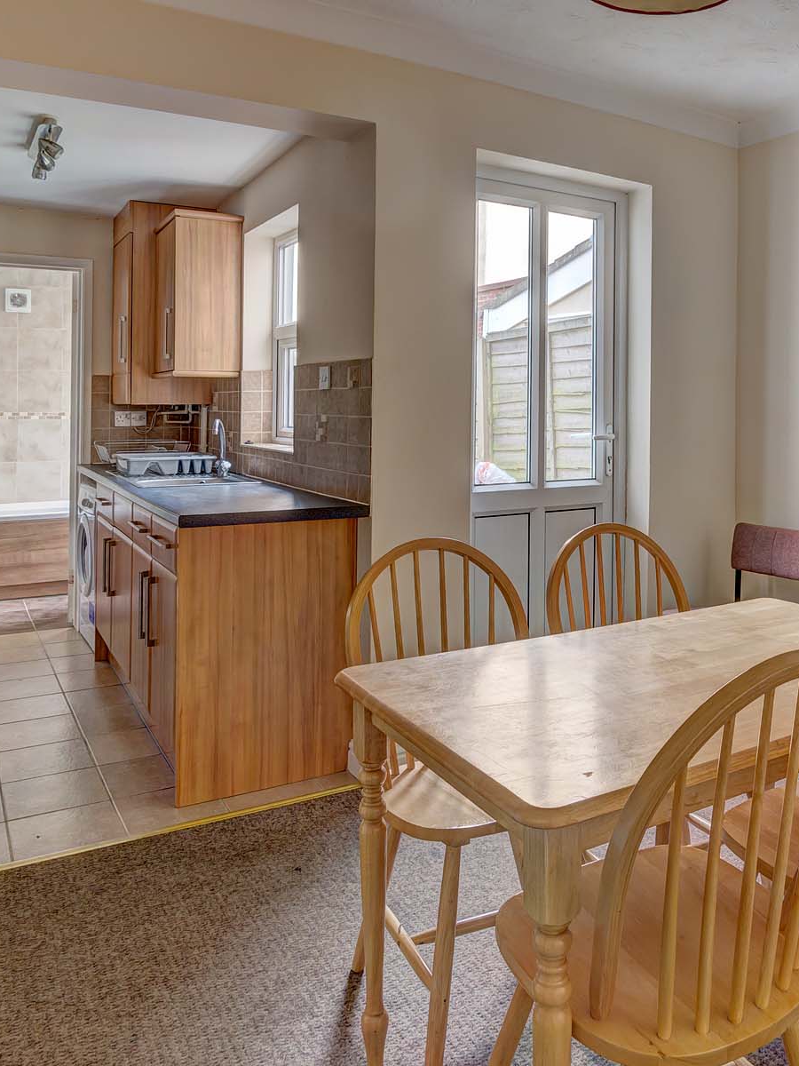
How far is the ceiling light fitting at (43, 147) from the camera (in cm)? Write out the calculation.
Edge pixels: (45, 115), (45, 179)
Actual size ≈ 27.0 cm
Size in the image = 179 - 115 = 64 px
Focal length ≈ 900 px
Depth = focal length × actual size / size in the image = 900 × 27.0 / 64 = 379.7 cm
